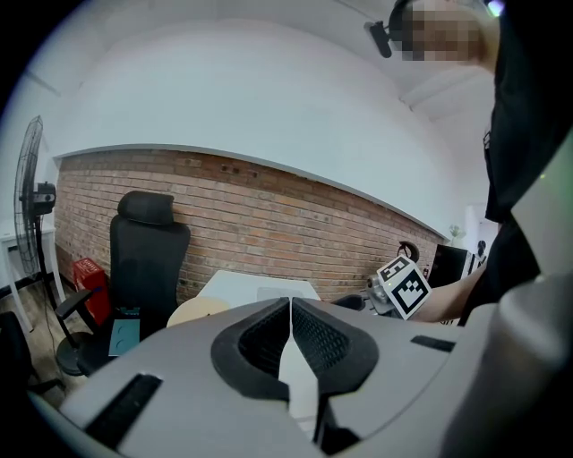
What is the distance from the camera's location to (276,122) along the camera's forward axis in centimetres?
66.1

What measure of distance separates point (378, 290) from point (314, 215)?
731 millimetres

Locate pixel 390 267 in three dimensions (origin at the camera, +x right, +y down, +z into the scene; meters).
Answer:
(0.192, 0.071, 0.216)

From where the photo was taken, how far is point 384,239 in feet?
3.642

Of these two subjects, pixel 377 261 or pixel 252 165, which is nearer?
pixel 252 165

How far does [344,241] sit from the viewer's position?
0.995 m

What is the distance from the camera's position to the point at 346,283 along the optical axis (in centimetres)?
104.3

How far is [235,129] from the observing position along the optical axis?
616 millimetres

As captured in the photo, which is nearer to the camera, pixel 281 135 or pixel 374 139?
pixel 281 135

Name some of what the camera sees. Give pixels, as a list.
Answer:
- black office chair (148, 255)

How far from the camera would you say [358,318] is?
6.9cm

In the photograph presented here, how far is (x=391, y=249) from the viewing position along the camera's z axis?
1.153 m

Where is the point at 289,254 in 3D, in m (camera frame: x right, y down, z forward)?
(0.003, 0.167, 0.897)

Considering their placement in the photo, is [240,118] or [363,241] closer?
[240,118]

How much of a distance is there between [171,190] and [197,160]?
250 mm

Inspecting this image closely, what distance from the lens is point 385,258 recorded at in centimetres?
113.9

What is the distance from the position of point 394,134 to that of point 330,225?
105.4 centimetres

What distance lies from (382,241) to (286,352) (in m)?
1.213
